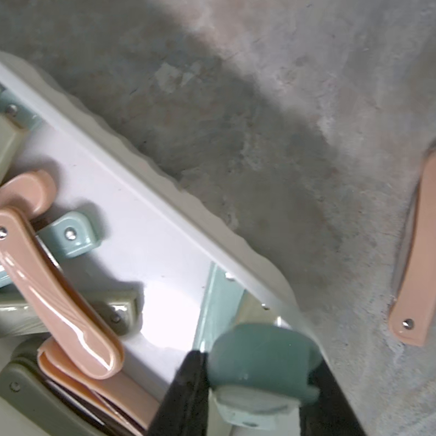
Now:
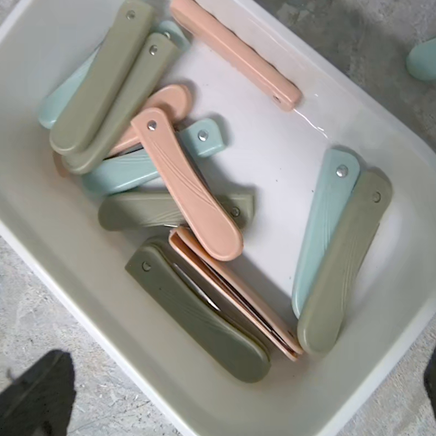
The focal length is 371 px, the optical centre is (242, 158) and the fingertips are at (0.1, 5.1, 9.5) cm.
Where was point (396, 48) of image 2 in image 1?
[297, 124]
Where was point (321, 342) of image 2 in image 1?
out of view
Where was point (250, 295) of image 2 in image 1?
[134, 409]
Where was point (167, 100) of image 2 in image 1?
[20, 192]
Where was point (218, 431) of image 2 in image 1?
out of view
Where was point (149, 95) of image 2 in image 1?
out of view
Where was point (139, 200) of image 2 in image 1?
[1, 308]
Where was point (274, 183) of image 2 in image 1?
[160, 279]
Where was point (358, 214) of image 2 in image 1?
[248, 322]
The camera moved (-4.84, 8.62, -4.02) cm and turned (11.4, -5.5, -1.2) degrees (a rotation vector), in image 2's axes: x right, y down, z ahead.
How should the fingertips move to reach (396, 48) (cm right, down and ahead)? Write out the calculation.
Match in image 1: (297, 124)
Lens distortion: small
Without the rotation = (297, 124) rotated by (-11.4, 5.5, 1.2) degrees = (334, 200)
Parallax in y = 200 - 48 = 152 px
Pixels from centre = 200 - 158 = 42 px
Depth = (focal length × move down - pixels from centre × move ahead) / parallax = (371 × 8.62 - 42 × (-4.02)) / 152 = (3198.02 - (-168.84)) / 152 = 3366.86 / 152 = 22.2 cm
Right of the camera ≈ 9.2 cm
Down from the camera ≈ -6.1 cm
Offset = (right, down, depth) - fingertips = (9.2, -6.1, 22.2) - (0.1, 5.1, 9.5) = (9.1, -11.2, 12.7) cm
Between the fingers? no
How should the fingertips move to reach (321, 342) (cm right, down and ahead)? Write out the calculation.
Match in image 1: out of view, so can't triangulate
Depth by eye ≈ 20.7 cm
Right of the camera ≈ 4.4 cm
Down from the camera ≈ 9.6 cm
Offset = (right, down, depth) - fingertips = (4.4, 9.6, 20.7) - (0.1, 5.1, 9.5) = (4.3, 4.5, 11.2) cm
Between the fingers? no
